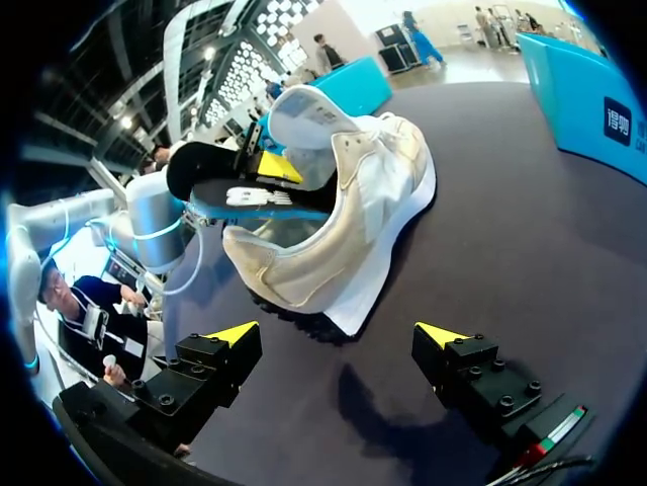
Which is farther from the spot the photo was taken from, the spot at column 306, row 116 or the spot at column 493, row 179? the spot at column 493, row 179
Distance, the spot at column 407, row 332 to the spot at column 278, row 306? about 10.0 centimeters
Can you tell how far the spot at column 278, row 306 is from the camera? about 14.4 centimeters
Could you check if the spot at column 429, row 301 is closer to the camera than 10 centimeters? no
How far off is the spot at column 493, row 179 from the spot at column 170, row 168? about 34.6 centimeters
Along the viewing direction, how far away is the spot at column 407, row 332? about 15.0 centimeters
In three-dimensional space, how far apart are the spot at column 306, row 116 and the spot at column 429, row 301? about 17.9 centimeters
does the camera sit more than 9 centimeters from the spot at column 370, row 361 yes
